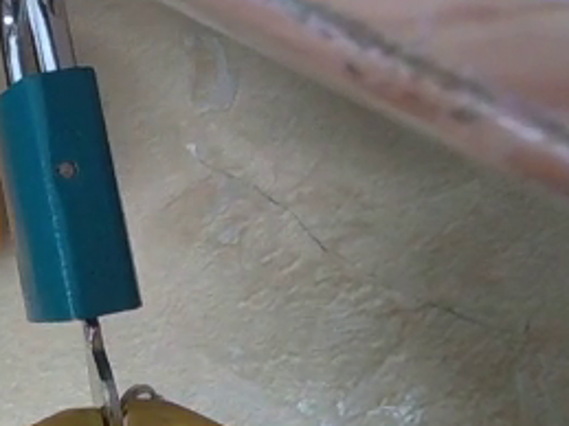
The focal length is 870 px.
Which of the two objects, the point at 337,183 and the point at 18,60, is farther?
the point at 337,183

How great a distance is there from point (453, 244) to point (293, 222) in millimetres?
24

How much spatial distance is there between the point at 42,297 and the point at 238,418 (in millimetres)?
60

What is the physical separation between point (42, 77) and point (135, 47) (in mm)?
69

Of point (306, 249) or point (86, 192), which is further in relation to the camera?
point (306, 249)

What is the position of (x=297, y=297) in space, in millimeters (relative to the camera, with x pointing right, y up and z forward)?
(2, -12, 131)

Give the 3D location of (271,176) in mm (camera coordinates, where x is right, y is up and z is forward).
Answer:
(-2, 6, 134)

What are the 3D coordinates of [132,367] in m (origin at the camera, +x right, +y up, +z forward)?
(-0.025, -0.026, 0.145)

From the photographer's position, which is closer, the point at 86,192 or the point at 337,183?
the point at 86,192

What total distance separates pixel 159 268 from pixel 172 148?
0.020m

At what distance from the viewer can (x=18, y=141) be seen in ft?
0.270

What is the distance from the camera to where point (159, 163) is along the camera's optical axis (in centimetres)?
14.4

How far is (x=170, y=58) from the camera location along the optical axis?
0.144 metres

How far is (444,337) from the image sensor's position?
0.398 ft

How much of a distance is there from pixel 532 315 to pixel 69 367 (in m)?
0.078

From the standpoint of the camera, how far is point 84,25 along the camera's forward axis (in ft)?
0.503

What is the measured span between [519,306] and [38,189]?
0.065 m

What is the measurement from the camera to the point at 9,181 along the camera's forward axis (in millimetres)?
85

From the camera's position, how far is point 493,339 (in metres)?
0.119

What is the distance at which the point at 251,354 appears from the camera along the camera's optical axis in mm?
135

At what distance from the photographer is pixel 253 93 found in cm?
13.6
